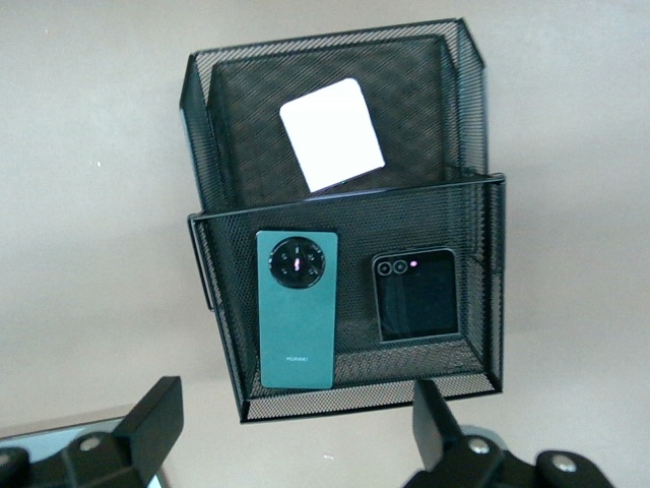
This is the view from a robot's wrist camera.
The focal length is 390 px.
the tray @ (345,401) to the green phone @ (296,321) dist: 9.1 cm
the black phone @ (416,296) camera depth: 34.7 cm
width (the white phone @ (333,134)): 7.6 cm
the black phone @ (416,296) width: 7.0 cm
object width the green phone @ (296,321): 6.8 cm
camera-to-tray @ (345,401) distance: 36.8 cm
